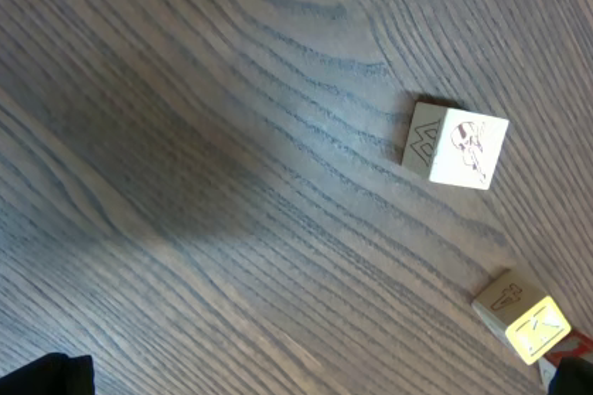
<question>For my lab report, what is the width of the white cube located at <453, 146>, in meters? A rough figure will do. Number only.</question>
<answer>0.04</answer>
